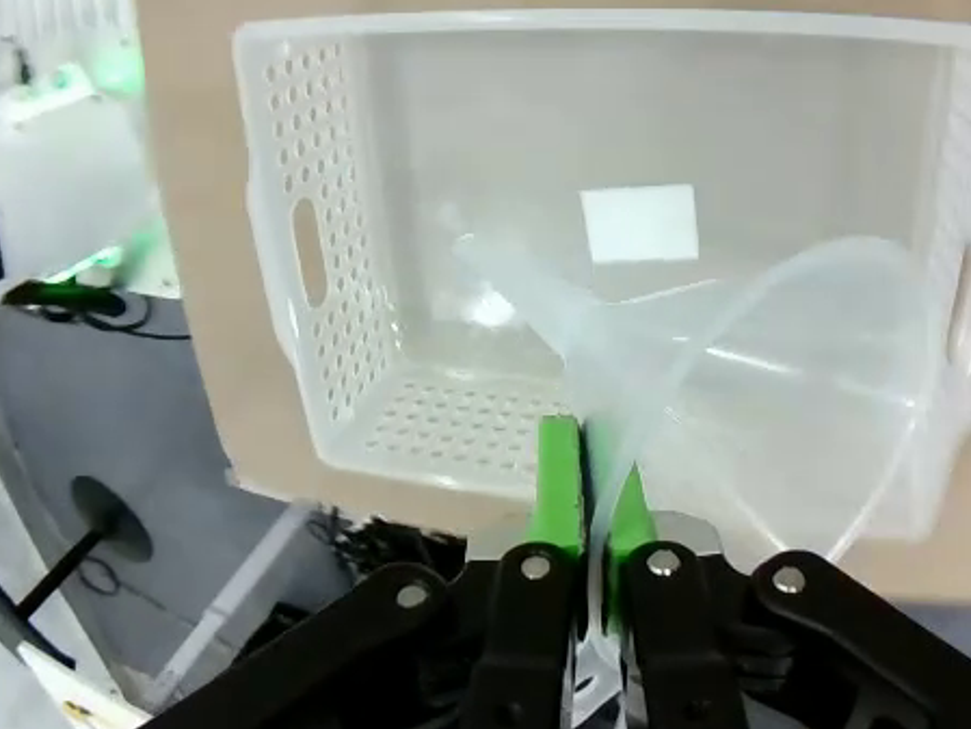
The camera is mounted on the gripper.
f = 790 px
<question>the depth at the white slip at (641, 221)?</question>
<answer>354mm</answer>
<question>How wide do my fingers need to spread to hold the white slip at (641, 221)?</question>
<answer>35mm</answer>
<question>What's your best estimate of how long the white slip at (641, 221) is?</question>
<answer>50mm</answer>
